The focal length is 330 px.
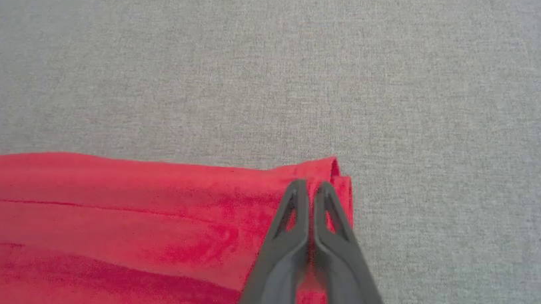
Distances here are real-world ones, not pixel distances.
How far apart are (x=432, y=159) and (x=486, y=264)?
0.059 meters

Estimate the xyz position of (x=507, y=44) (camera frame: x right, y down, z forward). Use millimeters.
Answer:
(157, -71, 205)

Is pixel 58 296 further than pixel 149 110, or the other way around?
pixel 149 110

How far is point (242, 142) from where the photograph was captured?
0.200m

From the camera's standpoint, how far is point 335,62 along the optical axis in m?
0.217

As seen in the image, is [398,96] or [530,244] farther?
[398,96]

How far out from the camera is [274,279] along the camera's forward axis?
0.226ft

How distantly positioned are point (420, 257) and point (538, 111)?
117 millimetres

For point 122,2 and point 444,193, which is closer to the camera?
point 444,193

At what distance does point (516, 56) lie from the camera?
0.200 m

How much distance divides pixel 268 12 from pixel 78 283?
0.212 meters

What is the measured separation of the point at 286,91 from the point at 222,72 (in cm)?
4.8

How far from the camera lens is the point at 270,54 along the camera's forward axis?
22.9 cm

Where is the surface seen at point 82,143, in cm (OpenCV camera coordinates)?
(-11.9, -0.5, 22.0)

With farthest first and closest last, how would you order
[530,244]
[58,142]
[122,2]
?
[122,2], [58,142], [530,244]

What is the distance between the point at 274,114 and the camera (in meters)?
0.205

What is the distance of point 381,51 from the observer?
21.6 cm

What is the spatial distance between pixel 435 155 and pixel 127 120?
0.626 ft

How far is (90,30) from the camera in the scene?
274 mm

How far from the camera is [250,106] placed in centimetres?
21.1

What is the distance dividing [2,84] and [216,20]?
0.551ft

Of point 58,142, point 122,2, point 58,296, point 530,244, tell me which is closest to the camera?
point 530,244

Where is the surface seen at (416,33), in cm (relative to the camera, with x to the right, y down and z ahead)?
(10.0, -8.1, 22.0)
